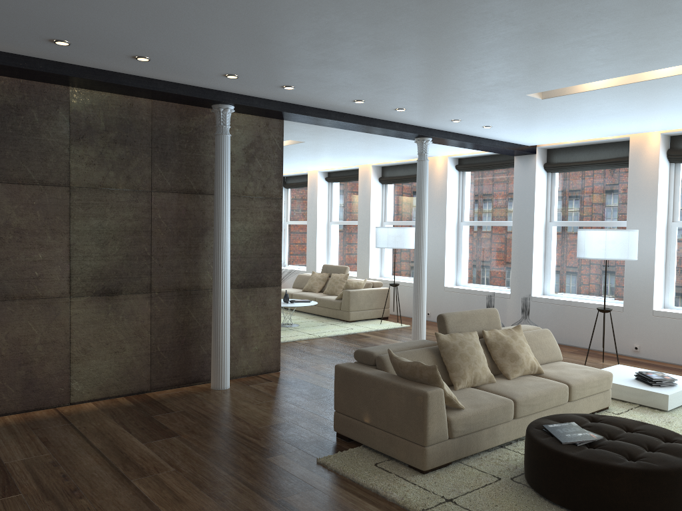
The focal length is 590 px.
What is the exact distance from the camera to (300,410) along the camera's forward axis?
17.8ft

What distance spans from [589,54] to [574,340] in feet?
17.6

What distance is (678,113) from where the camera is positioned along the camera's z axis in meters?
6.43

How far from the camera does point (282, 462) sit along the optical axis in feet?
13.8

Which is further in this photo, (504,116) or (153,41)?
(504,116)

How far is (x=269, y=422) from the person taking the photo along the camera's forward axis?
16.6ft

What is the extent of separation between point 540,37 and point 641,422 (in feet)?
9.05

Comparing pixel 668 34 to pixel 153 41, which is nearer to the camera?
pixel 668 34

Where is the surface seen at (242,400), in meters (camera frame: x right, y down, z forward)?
(-0.94, 1.40, 5.68)

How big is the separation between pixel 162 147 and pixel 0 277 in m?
1.89

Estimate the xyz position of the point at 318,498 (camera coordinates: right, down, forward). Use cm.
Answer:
(-14, 150, 365)

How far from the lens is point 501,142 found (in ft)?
28.2

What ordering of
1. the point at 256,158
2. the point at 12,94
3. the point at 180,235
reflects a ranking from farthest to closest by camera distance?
1. the point at 256,158
2. the point at 180,235
3. the point at 12,94

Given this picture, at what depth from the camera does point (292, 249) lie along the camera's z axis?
15.0 meters

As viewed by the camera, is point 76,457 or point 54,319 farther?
point 54,319

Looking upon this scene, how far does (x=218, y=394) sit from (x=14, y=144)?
9.64 ft

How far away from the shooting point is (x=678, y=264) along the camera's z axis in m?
7.89

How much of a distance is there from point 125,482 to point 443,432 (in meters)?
2.12

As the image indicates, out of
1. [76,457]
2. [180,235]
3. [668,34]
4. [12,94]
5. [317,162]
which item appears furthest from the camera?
[317,162]

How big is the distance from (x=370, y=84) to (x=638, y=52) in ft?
7.19

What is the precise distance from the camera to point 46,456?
13.8 ft

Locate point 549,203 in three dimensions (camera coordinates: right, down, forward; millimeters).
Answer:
(3309, -818, 9360)

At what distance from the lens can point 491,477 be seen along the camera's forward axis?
396 centimetres
